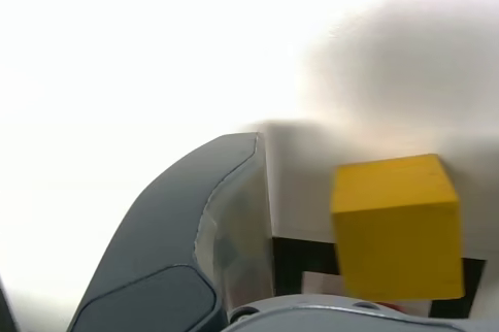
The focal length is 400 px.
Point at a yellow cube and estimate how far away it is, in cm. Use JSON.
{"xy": [396, 228], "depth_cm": 13.5}
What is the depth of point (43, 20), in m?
0.170
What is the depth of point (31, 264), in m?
0.237
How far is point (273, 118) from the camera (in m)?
0.168
